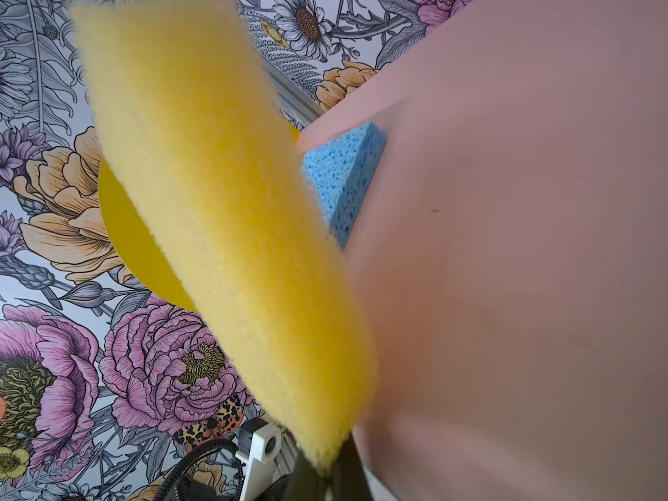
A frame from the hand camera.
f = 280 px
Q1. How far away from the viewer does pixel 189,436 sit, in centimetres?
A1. 62.8

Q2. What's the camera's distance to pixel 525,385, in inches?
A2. 2.6

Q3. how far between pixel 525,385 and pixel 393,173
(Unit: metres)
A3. 0.100

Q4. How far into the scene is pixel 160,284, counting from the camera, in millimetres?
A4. 238

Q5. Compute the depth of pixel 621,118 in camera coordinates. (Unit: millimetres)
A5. 72

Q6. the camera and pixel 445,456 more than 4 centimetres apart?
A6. Yep

